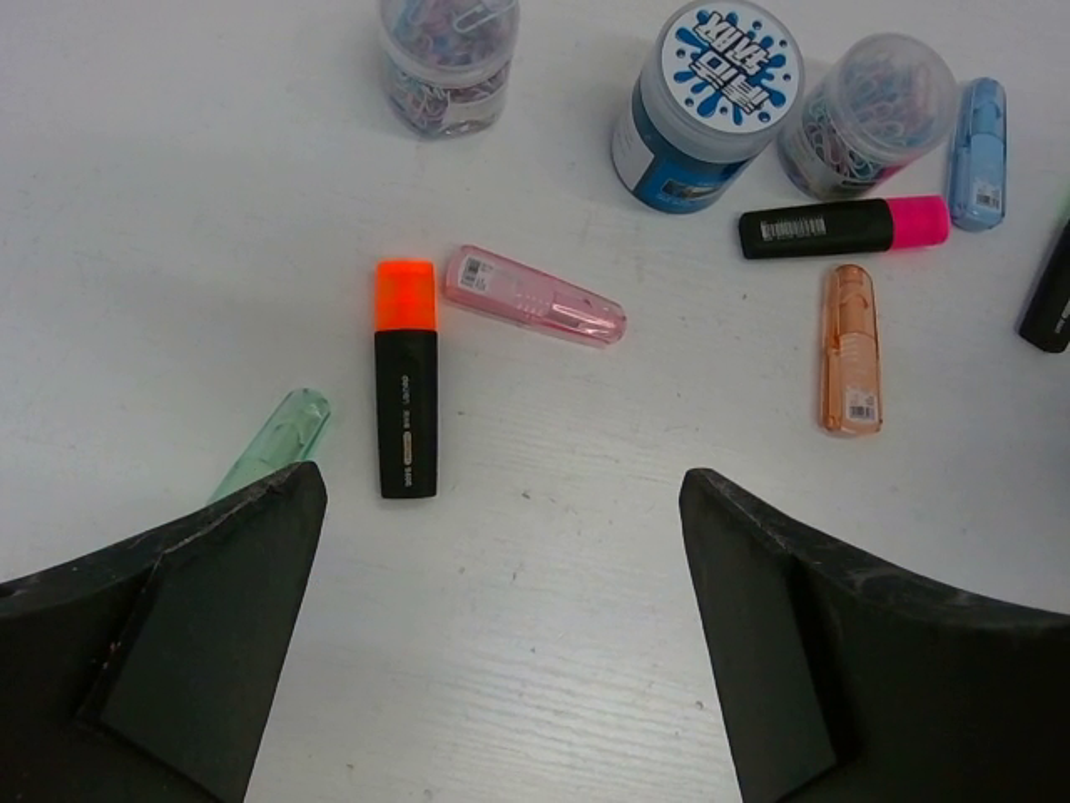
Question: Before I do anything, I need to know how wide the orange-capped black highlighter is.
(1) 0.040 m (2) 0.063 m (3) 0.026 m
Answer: 3

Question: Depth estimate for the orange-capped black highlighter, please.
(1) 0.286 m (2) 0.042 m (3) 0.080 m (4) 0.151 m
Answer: 1

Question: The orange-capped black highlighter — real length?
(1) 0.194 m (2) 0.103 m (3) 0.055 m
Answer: 2

